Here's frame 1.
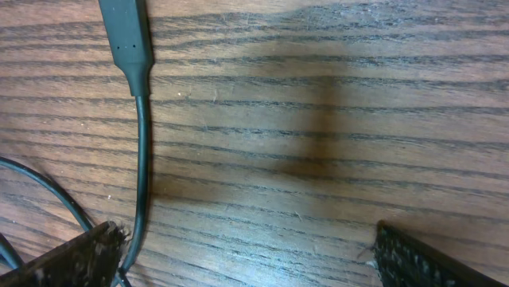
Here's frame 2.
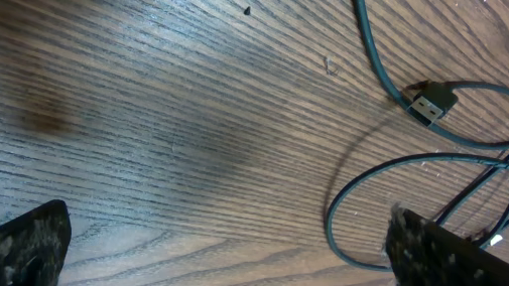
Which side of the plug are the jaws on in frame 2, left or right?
Left.

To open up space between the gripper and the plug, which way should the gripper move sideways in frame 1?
Right.

